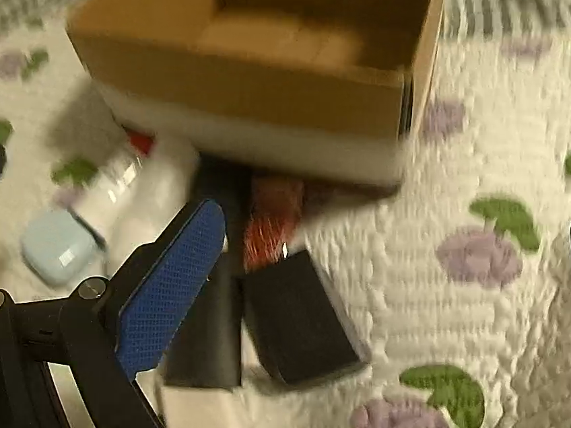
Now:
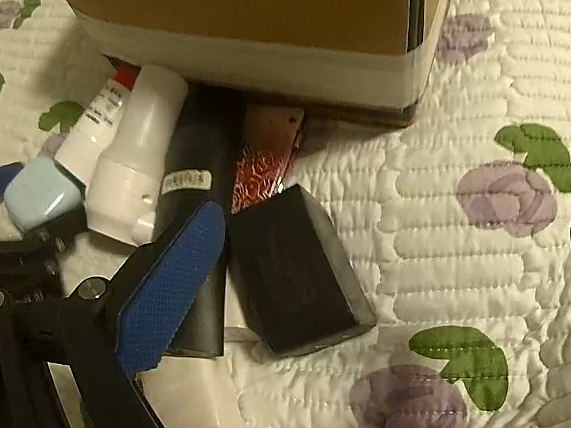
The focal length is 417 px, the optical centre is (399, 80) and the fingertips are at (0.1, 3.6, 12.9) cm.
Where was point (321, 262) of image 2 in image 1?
[322, 309]
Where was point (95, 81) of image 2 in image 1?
[107, 141]
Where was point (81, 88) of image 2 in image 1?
[92, 146]
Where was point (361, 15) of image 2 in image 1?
[362, 112]
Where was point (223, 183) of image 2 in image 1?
[235, 243]
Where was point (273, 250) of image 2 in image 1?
[281, 301]
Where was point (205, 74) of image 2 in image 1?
[215, 146]
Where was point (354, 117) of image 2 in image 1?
[348, 188]
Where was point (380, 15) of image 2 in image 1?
[374, 108]
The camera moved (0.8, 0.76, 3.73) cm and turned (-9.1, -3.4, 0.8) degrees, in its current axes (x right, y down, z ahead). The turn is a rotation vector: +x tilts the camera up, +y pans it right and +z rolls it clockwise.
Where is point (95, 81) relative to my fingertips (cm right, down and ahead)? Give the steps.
Same point in image 1: (107, 141)
Lens distortion: too large to triangulate
Depth by eye ≈ 23.5 cm
Right of the camera ≈ -21.3 cm
Down from the camera ≈ 0.0 cm
Offset = (right, down, depth) - fingertips = (-21.3, 0.0, 23.5) - (0.1, 3.6, 12.9) = (-21.4, -3.6, 10.6) cm
Between the fingers? no
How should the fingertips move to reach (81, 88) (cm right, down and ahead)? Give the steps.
Same point in image 1: (92, 146)
Lens distortion: too large to triangulate
Depth by eye ≈ 22.9 cm
Right of the camera ≈ -22.3 cm
Down from the camera ≈ 0.5 cm
Offset = (right, down, depth) - fingertips = (-22.3, 0.5, 22.9) - (0.1, 3.6, 12.9) = (-22.4, -3.1, 10.0) cm
Between the fingers? no
